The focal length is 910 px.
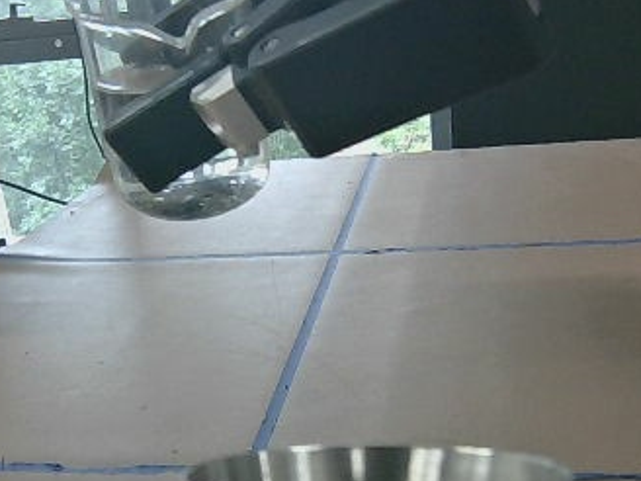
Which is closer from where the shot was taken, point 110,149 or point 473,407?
point 110,149

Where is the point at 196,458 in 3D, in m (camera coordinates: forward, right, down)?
(0.597, -0.083, 0.146)

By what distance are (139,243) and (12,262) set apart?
144mm

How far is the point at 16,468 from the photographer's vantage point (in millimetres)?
606

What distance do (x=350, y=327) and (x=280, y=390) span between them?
0.382ft

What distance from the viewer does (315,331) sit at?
2.532ft

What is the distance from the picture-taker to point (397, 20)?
19.2 cm

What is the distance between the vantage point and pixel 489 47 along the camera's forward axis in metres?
0.190

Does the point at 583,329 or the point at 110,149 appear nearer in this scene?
the point at 110,149

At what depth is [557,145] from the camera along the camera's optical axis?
1.266 m

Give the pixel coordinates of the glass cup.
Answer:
(126, 47)

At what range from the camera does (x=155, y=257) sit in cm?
99.1

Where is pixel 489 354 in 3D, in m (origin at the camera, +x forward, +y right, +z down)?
(0.704, 0.131, 0.089)

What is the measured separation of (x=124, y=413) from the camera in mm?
664

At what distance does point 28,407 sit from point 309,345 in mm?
229

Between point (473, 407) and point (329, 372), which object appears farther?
point (329, 372)

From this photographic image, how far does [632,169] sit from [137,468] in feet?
2.510

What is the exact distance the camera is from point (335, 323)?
0.785 m
